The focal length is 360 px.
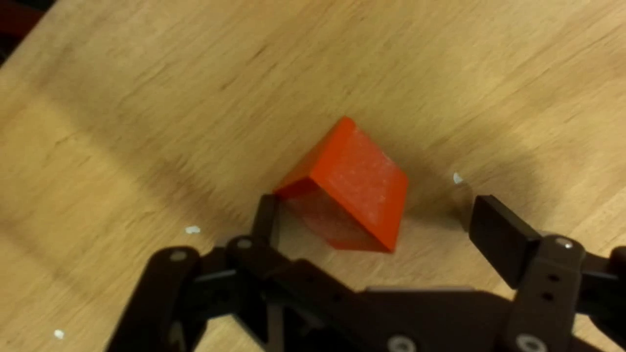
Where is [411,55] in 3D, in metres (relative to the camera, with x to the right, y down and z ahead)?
(0.039, -0.050, 0.146)

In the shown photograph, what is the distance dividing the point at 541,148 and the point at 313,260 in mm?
112

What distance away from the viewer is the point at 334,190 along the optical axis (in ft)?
0.410

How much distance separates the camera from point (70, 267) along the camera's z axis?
0.161m

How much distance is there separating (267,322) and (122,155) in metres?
0.099

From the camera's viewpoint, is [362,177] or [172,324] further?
[362,177]

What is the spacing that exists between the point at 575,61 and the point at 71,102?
20.7 centimetres

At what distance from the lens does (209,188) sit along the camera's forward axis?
6.12 inches

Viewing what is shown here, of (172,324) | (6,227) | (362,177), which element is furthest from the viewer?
(6,227)

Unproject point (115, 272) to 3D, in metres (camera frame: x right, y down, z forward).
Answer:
(-0.091, 0.043, 0.163)

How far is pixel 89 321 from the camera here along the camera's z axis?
0.168m

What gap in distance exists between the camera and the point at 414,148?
0.155 m

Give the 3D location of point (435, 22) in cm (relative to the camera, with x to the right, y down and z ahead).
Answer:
(4.8, -6.2, 14.3)

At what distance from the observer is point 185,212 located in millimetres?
158

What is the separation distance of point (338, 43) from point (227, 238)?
0.096 meters

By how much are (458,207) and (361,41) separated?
84 millimetres

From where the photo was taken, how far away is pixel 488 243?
14.7cm

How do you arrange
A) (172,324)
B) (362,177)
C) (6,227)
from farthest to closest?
(6,227)
(362,177)
(172,324)

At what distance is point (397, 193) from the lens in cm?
14.5

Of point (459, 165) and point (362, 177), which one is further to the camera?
point (459, 165)

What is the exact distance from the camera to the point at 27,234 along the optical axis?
0.157 meters

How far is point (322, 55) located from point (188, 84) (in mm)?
55
